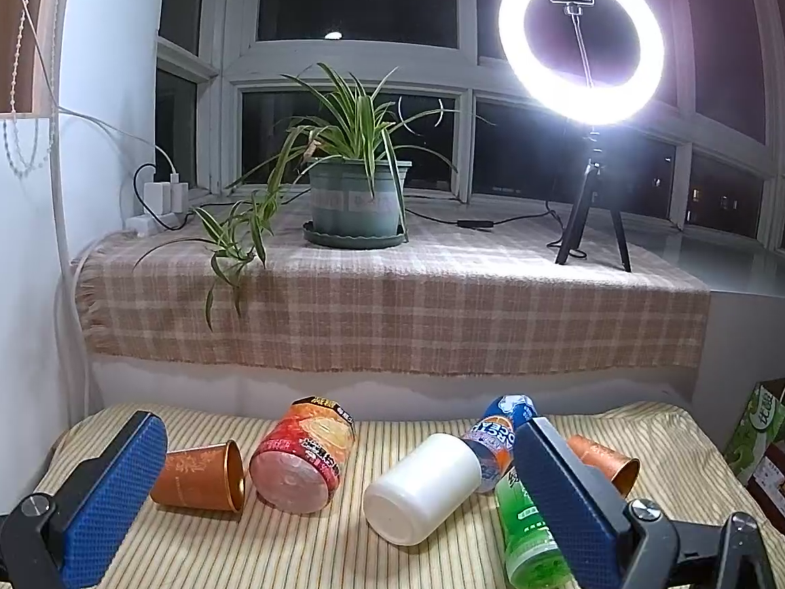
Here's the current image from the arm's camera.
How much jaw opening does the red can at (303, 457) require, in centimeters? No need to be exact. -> It measures about 8 centimeters.
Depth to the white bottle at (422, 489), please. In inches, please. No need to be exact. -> Its depth is about 12 inches.
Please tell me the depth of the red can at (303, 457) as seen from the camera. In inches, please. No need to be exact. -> Approximately 13 inches.
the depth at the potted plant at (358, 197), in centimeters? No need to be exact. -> Somewhere near 53 centimeters.
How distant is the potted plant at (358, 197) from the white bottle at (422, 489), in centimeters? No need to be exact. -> I'd say 37 centimeters.
